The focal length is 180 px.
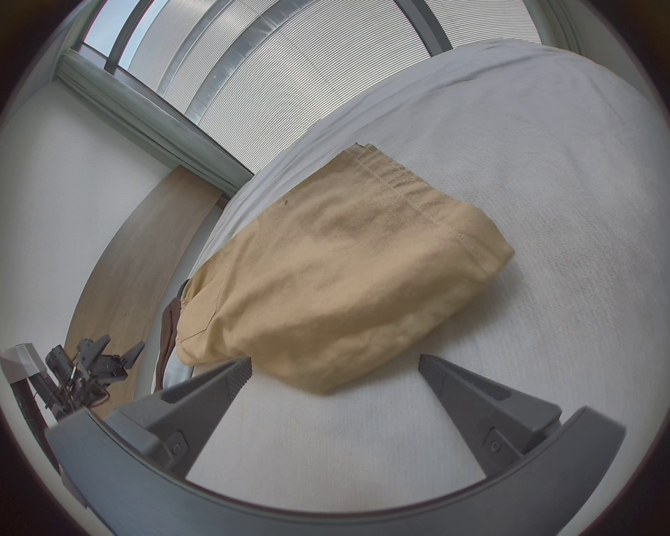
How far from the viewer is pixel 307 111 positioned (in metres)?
0.83

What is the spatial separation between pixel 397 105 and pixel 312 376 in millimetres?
447

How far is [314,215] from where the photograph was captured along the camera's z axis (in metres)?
0.20

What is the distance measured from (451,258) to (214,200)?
1409mm

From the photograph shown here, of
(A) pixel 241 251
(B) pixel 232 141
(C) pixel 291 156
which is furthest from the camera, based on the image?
(B) pixel 232 141

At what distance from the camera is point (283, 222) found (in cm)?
23.1

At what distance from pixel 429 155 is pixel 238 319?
249mm

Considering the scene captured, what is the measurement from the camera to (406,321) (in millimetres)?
88

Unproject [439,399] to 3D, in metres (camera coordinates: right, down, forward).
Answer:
(0.050, 0.062, 0.066)

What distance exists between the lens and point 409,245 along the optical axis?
3.97 inches

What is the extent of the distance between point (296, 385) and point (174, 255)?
1.08m

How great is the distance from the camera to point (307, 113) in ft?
2.75

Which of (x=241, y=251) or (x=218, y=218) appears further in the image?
(x=218, y=218)

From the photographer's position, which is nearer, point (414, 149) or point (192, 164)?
point (414, 149)

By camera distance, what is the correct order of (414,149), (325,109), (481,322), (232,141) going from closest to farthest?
(481,322) < (414,149) < (325,109) < (232,141)

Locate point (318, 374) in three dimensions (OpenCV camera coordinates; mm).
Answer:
(-10, 68, 106)

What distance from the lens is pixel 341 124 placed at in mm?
431

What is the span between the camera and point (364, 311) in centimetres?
9.5

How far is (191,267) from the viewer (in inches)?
33.93

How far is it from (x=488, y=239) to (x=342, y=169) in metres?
0.20

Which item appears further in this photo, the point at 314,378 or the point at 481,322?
the point at 314,378

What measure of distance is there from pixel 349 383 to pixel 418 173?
0.18m

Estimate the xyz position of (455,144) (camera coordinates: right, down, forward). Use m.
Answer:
(0.120, -0.122, 0.137)
